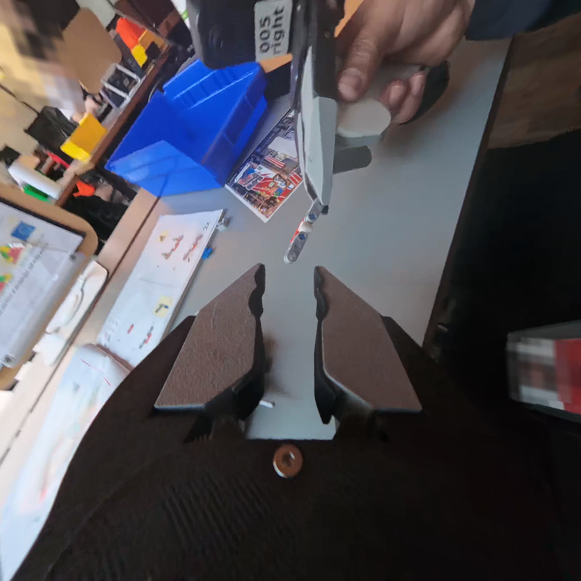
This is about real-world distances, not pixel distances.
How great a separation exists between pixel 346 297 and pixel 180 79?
603mm

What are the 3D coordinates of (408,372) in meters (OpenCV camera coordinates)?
(0.035, 0.024, 0.072)

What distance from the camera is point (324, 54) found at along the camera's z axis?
0.150 m

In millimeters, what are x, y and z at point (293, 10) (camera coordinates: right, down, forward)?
(3, -215, 188)

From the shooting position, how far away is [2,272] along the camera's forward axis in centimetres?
41.5

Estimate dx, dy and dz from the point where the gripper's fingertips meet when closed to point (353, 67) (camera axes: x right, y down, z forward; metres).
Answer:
(0.041, -0.129, 0.006)

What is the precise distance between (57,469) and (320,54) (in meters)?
0.514

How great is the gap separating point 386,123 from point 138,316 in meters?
0.390

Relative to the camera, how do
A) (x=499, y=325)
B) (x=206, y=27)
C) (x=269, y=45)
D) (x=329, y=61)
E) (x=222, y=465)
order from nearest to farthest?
(x=222, y=465) < (x=329, y=61) < (x=206, y=27) < (x=269, y=45) < (x=499, y=325)

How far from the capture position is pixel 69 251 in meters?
0.452

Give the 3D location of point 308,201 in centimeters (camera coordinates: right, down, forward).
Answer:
(2.0, -10.1, 27.5)

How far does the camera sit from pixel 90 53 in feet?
4.444

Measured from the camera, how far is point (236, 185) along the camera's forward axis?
381 mm

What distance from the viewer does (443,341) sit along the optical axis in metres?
0.261

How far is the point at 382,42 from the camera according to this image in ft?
0.528

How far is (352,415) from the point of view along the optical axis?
6.7 centimetres

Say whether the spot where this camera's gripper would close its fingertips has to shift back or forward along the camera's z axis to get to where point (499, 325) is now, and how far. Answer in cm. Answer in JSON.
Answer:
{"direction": "forward", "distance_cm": 8.5}

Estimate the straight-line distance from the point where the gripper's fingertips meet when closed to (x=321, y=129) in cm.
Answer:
9.1

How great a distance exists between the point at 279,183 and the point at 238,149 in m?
0.144

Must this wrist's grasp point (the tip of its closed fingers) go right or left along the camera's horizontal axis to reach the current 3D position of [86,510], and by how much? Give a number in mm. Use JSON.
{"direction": "left", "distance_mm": 38}

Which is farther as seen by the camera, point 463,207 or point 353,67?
point 463,207

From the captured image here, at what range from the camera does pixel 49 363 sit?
0.498 metres

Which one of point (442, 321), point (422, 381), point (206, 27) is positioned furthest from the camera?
point (442, 321)

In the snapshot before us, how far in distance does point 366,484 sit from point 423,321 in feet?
0.460

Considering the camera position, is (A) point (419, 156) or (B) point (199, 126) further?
(B) point (199, 126)

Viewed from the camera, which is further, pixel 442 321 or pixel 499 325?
pixel 442 321

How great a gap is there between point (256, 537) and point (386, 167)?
27.0cm
